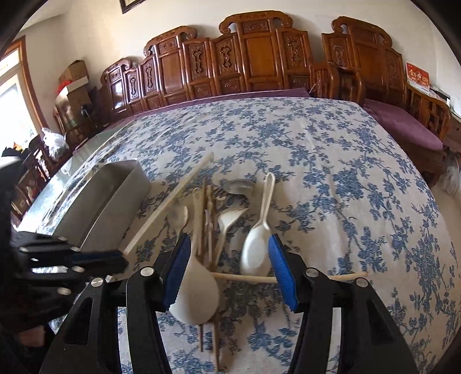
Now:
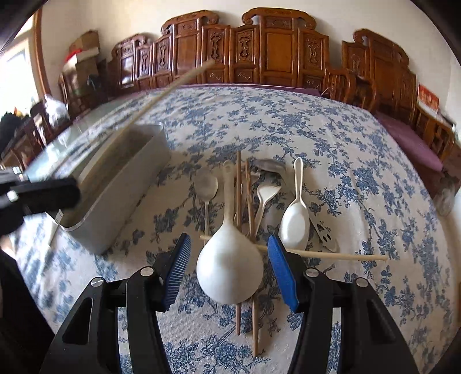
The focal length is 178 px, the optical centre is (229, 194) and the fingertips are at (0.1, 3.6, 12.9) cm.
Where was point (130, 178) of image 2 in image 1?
[115, 212]
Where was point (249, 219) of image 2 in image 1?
[210, 247]
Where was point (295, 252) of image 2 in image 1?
[252, 279]
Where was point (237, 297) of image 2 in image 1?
[195, 320]
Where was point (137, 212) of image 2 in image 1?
[122, 244]
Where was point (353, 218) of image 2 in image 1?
[328, 232]
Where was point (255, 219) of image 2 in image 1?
[215, 247]
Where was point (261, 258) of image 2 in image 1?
[217, 286]
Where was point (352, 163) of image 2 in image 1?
[332, 167]
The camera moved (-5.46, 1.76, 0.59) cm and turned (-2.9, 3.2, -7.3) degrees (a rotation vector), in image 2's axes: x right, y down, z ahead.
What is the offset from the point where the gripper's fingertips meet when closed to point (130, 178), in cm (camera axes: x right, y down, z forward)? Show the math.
In image 1: (115, 212)
Lens distortion: too large to triangulate
Depth ~ 18.8 cm
Right of the camera ~ -11.9 cm
Down from the camera ~ -1.9 cm
From the fingertips = (right, down, depth) - fingertips = (-11.9, -1.9, 18.8) - (0.1, 3.6, 12.9) = (-12.0, -5.5, 5.9) cm
Would the fingertips close on that exact spot? no
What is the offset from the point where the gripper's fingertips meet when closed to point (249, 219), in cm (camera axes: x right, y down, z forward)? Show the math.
In image 1: (210, 247)
Lens distortion: small
With the camera's turn undone = (210, 247) rotated by (2.9, -3.2, 7.3) degrees = (194, 234)
Shift in x = 194 - 249 = -55 px
Pixels from centre = 194 - 229 = -35 px
Depth = (focal length * move right - pixels from centre * move ahead) / shift = (178 * (-5.46) - (-35) * 0.59) / (-55) = (-971.88 - (-20.65)) / (-55) = -951.23 / (-55) = 17.3 cm
Right of the camera = (x - centre x) * depth / focal length = (249 - 229) * 17.3 / 178 = 1.9 cm
Down from the camera = (y - centre y) * depth / focal length = (219 - 194) * 17.3 / 178 = 2.4 cm
From the fingertips = (right, down, depth) - fingertips = (1.9, 2.4, 17.3) - (0.1, 3.6, 12.9) = (1.8, -1.2, 4.4) cm
Would the fingertips close on that exact spot? no
